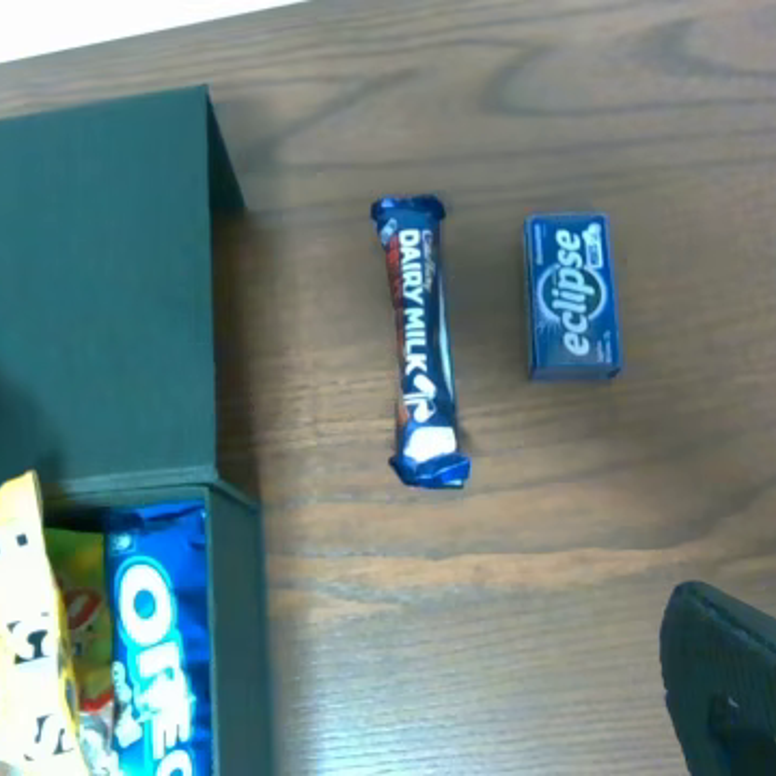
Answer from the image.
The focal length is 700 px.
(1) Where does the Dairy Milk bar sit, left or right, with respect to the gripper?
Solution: right
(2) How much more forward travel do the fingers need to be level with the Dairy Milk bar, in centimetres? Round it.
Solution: about 22 cm
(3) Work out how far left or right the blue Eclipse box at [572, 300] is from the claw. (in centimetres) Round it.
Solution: 12 cm right
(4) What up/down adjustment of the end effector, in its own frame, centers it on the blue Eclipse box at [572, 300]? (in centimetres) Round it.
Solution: 3 cm down
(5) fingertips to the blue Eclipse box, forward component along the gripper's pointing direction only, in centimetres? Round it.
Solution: about 24 cm
